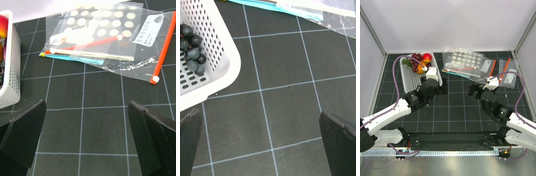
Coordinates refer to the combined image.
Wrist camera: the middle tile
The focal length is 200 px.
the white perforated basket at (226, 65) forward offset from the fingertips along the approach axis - 12.6 centimetres
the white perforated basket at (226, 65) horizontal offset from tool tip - 4.9 centimetres to the left
